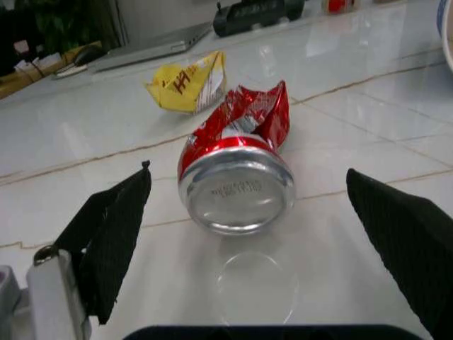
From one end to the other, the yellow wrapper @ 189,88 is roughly 3.5 inches.
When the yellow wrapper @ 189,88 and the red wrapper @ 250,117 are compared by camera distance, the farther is the yellow wrapper.
